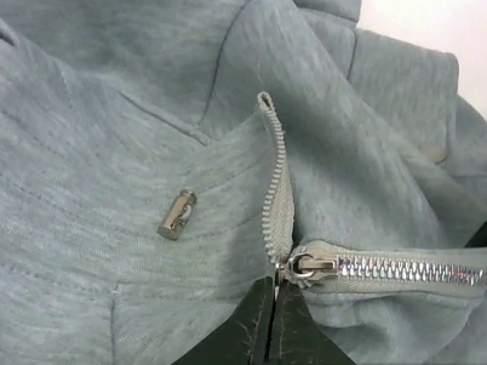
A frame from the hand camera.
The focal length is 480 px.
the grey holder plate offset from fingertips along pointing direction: can't see any grey holder plate
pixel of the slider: column 307, row 267
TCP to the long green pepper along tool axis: not found
